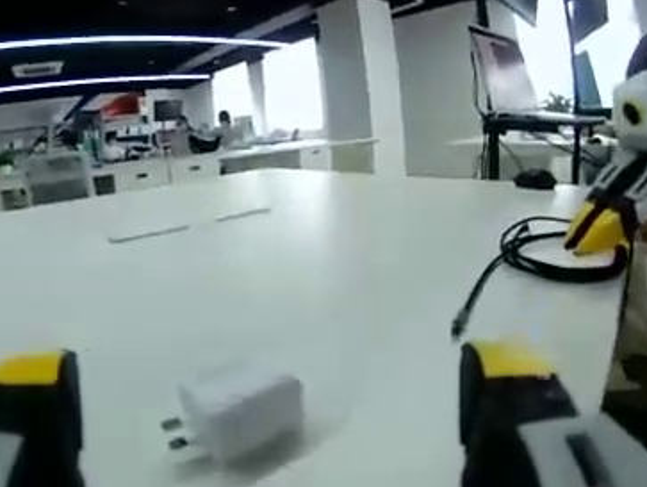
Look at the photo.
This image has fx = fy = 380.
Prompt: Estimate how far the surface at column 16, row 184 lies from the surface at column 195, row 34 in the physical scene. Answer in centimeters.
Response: 400.8

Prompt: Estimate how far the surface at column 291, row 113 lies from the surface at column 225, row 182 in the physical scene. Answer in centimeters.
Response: 507.2

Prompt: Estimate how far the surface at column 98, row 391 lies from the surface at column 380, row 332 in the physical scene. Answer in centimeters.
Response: 19.3

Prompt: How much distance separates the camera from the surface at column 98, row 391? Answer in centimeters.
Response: 19.1

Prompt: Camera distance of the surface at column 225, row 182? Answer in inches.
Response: 42.3

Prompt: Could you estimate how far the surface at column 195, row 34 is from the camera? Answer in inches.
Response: 183.7

